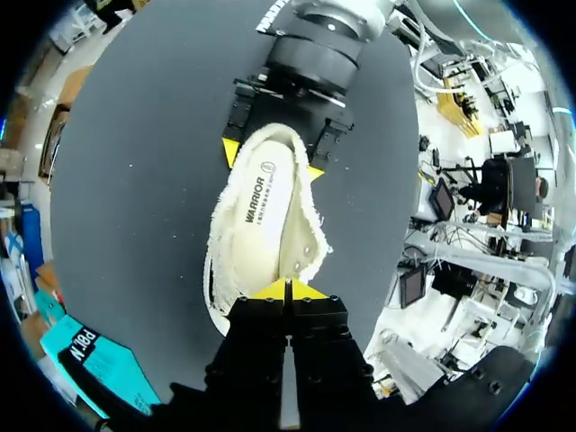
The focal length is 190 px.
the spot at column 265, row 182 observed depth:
8 inches.
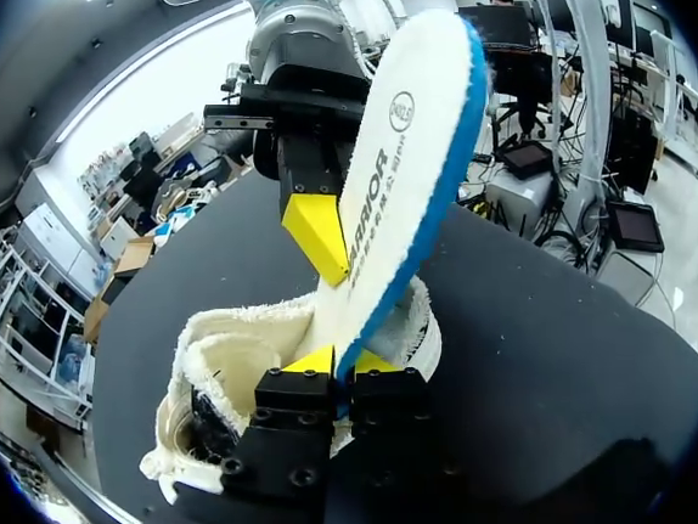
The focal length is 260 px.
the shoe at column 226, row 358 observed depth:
4 inches.
